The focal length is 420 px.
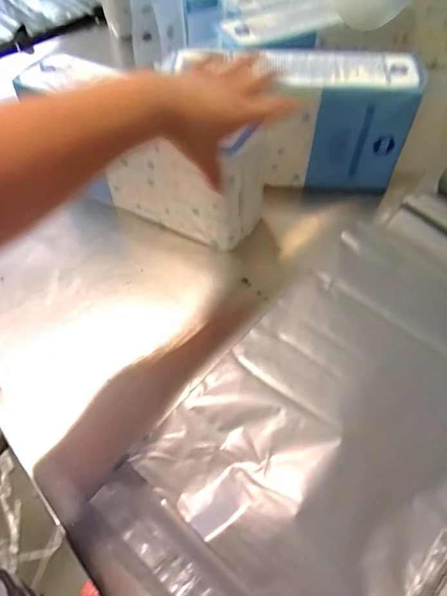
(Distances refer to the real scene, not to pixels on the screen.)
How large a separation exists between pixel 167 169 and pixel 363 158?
0.929 feet

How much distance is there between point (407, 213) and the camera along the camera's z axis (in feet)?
1.89

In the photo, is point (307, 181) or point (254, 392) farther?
point (307, 181)

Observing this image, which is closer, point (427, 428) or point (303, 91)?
point (427, 428)

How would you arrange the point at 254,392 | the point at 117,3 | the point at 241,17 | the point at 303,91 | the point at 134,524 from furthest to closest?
1. the point at 117,3
2. the point at 241,17
3. the point at 303,91
4. the point at 254,392
5. the point at 134,524

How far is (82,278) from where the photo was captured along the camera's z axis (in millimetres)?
556

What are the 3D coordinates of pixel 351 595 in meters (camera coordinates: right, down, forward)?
(0.105, 0.244, 0.346)

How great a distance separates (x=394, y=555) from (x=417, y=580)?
2.4 centimetres

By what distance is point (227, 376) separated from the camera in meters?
0.46

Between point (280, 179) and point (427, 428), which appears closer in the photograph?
point (427, 428)

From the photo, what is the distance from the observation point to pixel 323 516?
1.237 feet

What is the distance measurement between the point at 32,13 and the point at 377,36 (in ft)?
2.68

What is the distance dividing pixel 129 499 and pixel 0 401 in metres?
0.19

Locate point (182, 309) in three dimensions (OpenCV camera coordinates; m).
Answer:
(-0.052, 0.014, 0.541)

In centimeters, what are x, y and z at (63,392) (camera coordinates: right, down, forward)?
(-18.5, 10.9, 48.9)

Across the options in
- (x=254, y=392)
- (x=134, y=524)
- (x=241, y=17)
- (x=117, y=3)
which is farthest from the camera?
(x=117, y=3)

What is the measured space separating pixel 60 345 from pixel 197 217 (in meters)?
0.23

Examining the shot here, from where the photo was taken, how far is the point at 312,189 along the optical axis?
2.176ft

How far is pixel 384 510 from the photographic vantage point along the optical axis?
379 mm

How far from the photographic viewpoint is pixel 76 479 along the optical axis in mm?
407

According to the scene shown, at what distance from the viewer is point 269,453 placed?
40.9 cm

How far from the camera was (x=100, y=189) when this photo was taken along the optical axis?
63.7 cm

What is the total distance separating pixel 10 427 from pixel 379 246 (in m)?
0.49
